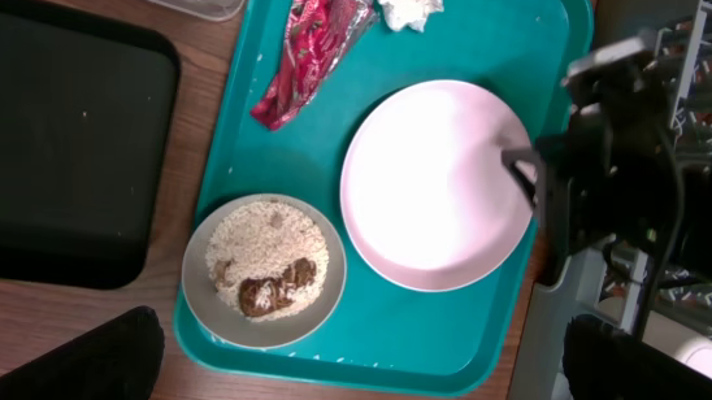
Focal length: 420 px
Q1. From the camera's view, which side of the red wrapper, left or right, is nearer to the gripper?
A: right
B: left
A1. A: right

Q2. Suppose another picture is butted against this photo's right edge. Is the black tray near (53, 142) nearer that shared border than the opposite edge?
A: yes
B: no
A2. B: no

